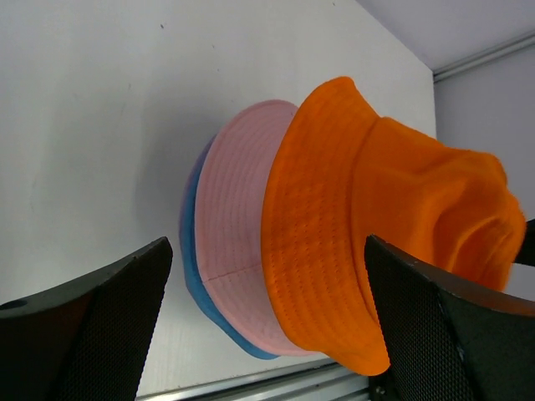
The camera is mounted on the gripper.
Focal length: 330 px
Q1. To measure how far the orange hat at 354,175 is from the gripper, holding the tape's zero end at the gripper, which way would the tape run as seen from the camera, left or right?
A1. right

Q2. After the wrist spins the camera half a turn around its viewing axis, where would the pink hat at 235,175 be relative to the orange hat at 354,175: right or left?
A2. right

